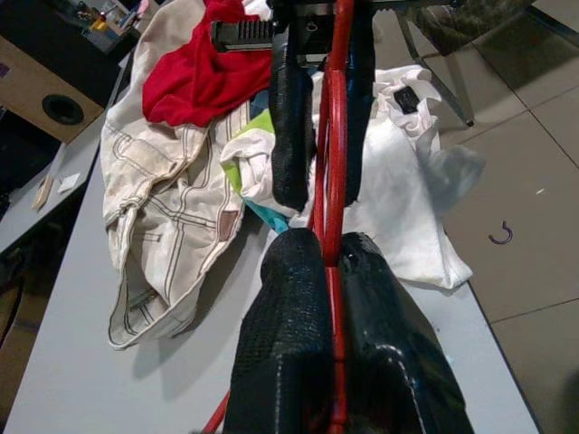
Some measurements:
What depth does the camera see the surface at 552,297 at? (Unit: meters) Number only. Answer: 0.846
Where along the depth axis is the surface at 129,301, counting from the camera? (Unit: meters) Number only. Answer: 0.434
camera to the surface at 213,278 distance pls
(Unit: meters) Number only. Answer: 0.433
